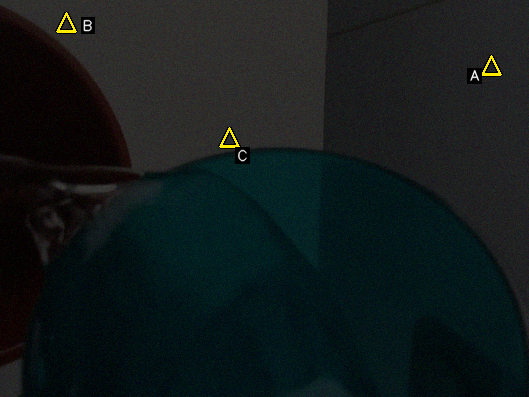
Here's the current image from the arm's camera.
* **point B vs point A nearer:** point B
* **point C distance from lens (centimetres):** 30.6
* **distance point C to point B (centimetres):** 11.3
